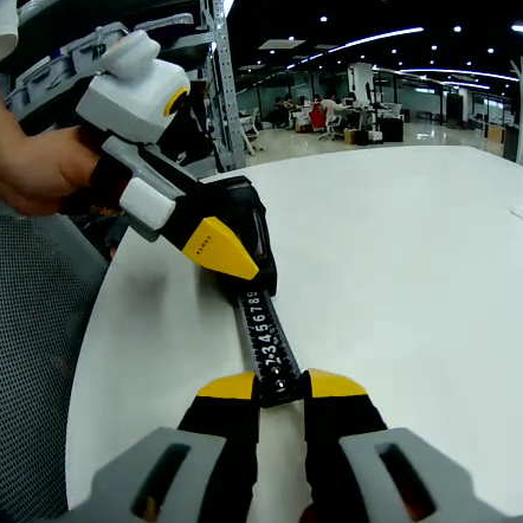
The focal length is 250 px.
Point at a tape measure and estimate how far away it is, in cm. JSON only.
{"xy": [275, 366], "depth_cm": 12.4}
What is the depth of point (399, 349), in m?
0.141
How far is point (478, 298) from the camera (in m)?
0.160
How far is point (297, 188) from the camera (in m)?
0.399
